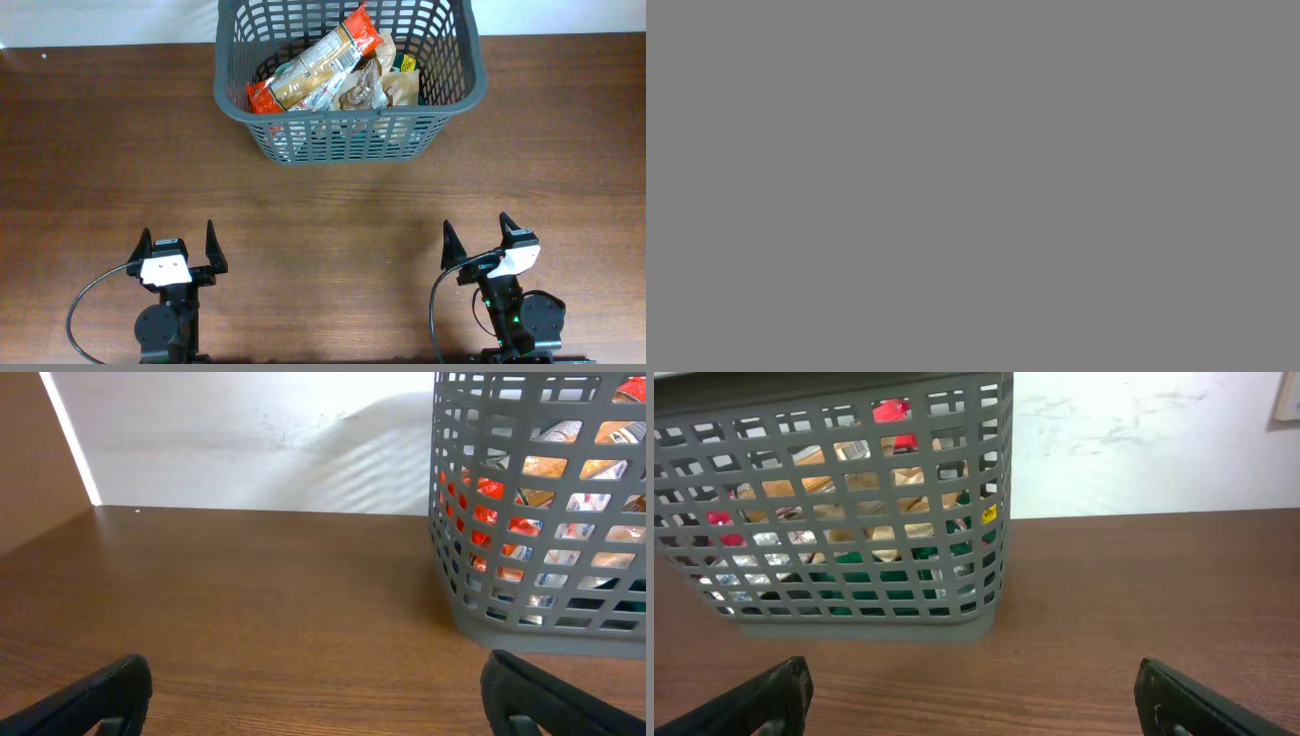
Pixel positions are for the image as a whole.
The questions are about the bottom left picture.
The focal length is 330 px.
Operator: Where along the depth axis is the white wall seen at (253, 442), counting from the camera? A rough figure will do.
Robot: 0.59m
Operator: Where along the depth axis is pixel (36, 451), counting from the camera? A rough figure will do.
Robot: 0.56m
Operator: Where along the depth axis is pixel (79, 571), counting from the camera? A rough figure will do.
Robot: 0.46m
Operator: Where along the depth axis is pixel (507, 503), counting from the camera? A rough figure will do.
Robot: 0.24m
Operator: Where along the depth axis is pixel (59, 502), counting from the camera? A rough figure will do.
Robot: 0.60m
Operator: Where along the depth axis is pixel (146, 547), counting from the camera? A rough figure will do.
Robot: 0.52m
